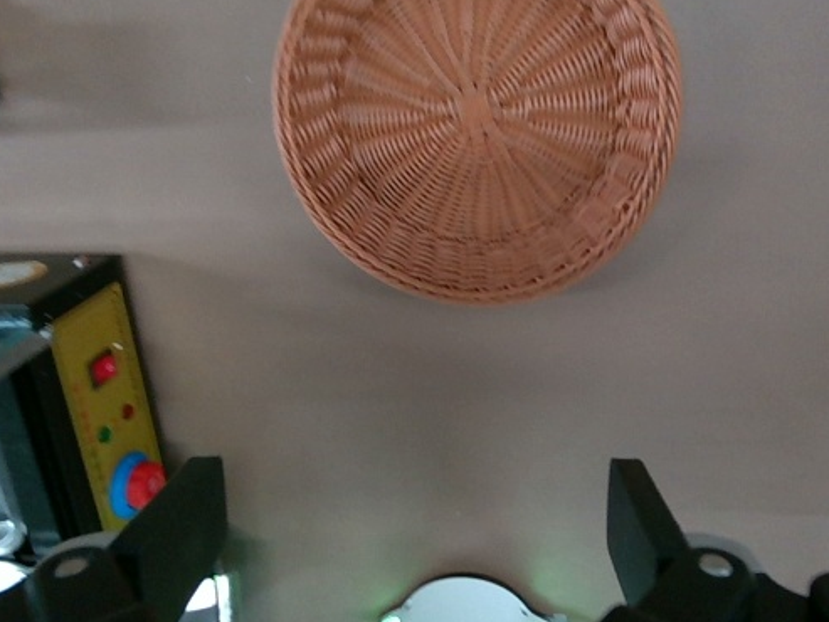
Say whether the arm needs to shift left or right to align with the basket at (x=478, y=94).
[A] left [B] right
[B] right
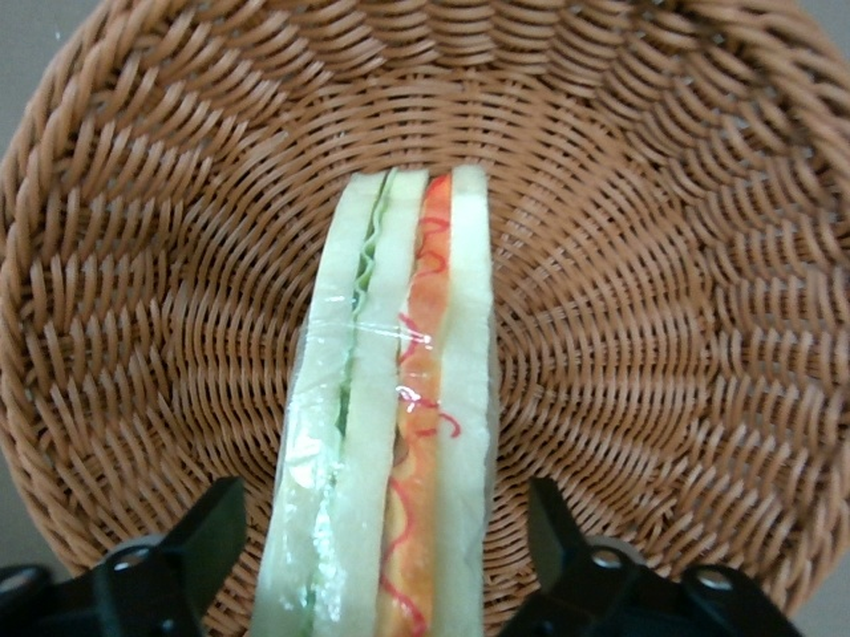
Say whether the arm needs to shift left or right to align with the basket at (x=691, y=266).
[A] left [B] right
[B] right
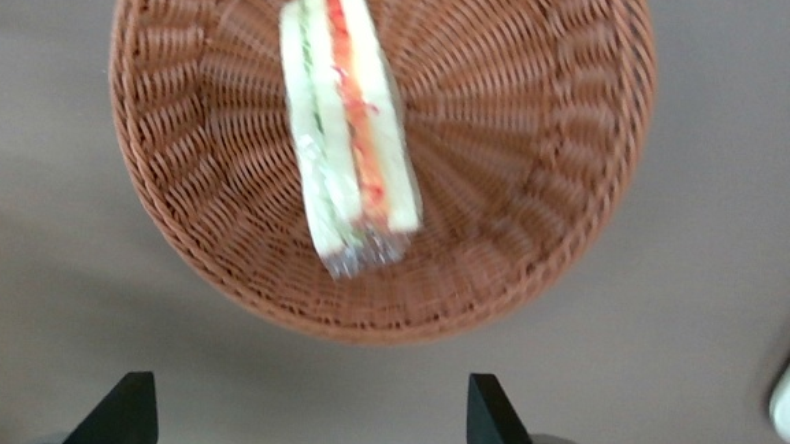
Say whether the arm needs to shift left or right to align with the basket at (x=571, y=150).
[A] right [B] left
[A] right
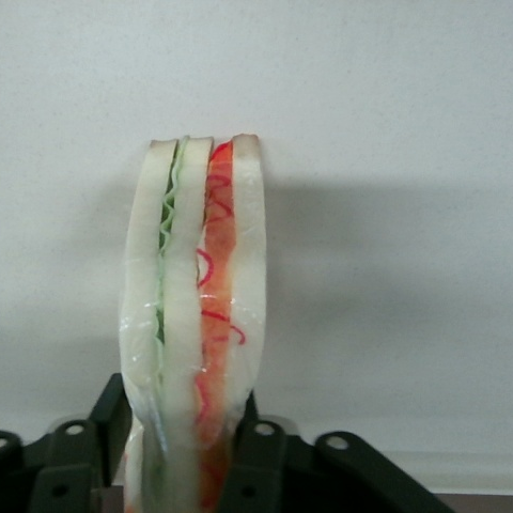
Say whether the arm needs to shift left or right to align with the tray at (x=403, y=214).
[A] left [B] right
[B] right
